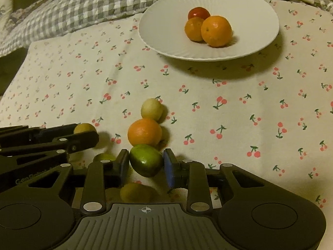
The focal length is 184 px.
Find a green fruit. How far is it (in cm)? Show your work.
Location: (146, 160)
Edges: (130, 150), (160, 170)
Size in pixels = √((160 - 130)² + (170 - 150)²) = 36 px
Actual size ≈ 2.8 cm
Distance from the camera = focal length · actual size / size in pixels = 184 · 2.8 / 36 = 14.3 cm
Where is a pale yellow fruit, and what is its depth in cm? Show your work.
Location: (152, 109)
Edges: (141, 106), (163, 112)
Size in pixels = √((163 - 141)² + (112 - 106)²) = 23 px
Actual size ≈ 2.5 cm
Distance from the camera = focal length · actual size / size in pixels = 184 · 2.5 / 23 = 20.0 cm
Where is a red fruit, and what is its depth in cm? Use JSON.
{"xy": [198, 13], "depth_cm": 24.5}
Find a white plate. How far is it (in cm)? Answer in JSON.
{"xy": [257, 13], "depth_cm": 21.5}
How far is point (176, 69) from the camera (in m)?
0.239
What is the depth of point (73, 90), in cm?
29.0
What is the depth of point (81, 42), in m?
0.370
